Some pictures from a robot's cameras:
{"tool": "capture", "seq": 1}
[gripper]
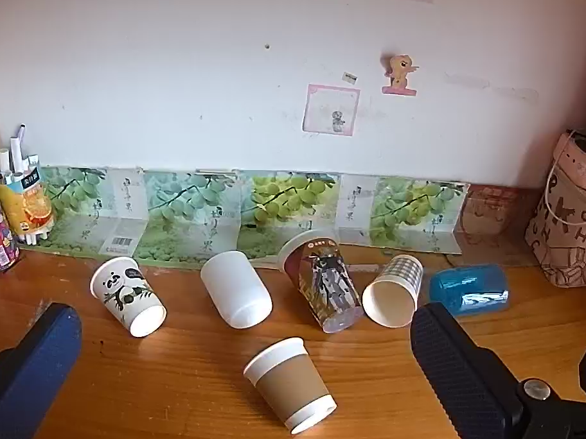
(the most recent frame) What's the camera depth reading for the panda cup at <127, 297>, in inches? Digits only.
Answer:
17.5
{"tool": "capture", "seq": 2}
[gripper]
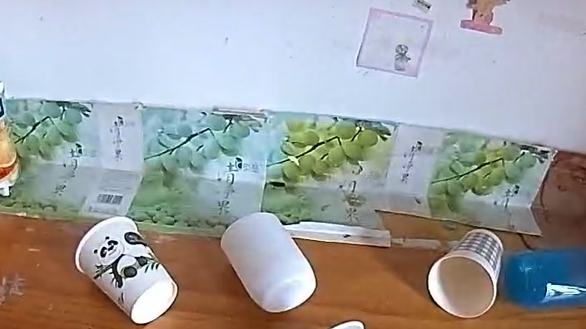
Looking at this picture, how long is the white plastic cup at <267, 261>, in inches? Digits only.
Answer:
4.1
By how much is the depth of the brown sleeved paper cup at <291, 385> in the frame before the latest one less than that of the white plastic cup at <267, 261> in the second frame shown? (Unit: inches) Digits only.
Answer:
5.1
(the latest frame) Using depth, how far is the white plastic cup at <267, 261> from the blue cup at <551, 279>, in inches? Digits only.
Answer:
12.0
